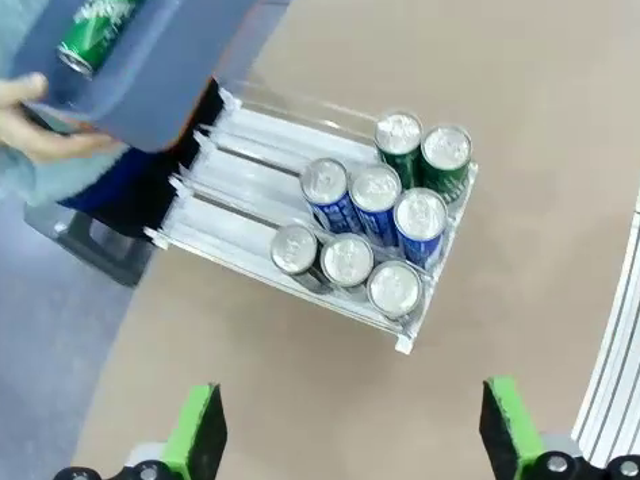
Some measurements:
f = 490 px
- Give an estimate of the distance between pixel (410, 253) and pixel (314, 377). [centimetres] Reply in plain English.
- Measured point to point, pixel (410, 253) and pixel (314, 377) are 19.7 cm apart.
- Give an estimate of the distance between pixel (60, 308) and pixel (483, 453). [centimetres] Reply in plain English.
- Measured point to point, pixel (60, 308) and pixel (483, 453) are 171.3 cm apart.
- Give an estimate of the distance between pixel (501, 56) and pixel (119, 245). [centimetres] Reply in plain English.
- Measured point to point, pixel (501, 56) and pixel (119, 245) are 135.3 cm apart.
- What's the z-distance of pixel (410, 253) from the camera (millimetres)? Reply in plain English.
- Along the camera's viewing axis, pixel (410, 253) is 503 mm out.
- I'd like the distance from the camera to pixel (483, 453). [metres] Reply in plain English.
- Pixel (483, 453) sits 0.505 m from the camera.
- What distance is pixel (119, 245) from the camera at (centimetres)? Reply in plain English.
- Pixel (119, 245) is at a depth of 156.8 cm.
